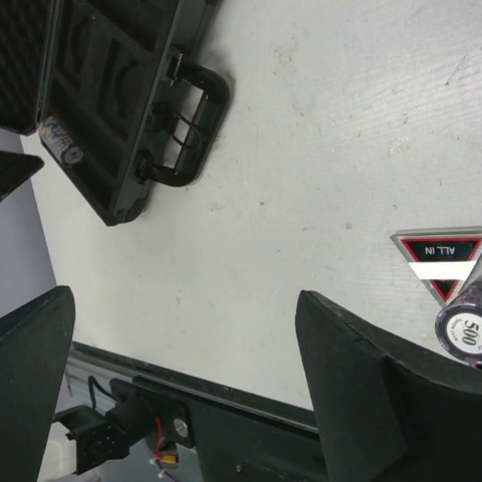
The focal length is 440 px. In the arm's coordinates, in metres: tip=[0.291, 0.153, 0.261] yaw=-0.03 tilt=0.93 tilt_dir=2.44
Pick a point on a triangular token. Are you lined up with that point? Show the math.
Triangular token: at (442, 251)
Going straight down, the gripper lands at: (442, 183)
Error right in the image ≈ 0.010 m
Error up in the image ≈ -0.049 m
Image right, in the arm's axes = (cos(yaw), sin(yaw)) = (cos(-0.03), sin(-0.03)) = (1.000, -0.030)
Image up, in the arm's axes = (-sin(yaw), cos(yaw)) = (0.030, 1.000)
Move = error right × image right + error up × image up = 0.010 × (1.000, -0.030) + (-0.049) × (0.030, 1.000) = (0.009, -0.049) m
Target = tip + move = (0.291, 0.153) + (0.009, -0.049) = (0.300, 0.104) m
Length of the move = √(0.009² + (-0.049)²) = 0.050 m
Lined up (within 0.02 m)? 0.050 ≥ 0.02, so no
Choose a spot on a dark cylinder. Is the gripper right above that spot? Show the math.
Dark cylinder: at (481, 321)
Going straight down, the gripper lands at: (442, 183)
Error right in the image ≈ 0.055 m
Error up in the image ≈ -0.064 m
Image right, in the arm's axes = (cos(yaw), sin(yaw)) = (cos(-0.03), sin(-0.03)) = (1.000, -0.030)
Image up, in the arm's axes = (-sin(yaw), cos(yaw)) = (0.030, 1.000)
Move = error right × image right + error up × image up = 0.055 × (1.000, -0.030) + (-0.064) × (0.030, 1.000) = (0.053, -0.066) m
Target = tip + move = (0.291, 0.153) + (0.053, -0.066) = (0.344, 0.087) m
Length of the move = √(0.053² + (-0.066)²) = 0.085 m
Lined up (within 0.02 m)? 0.085 ≥ 0.02, so no
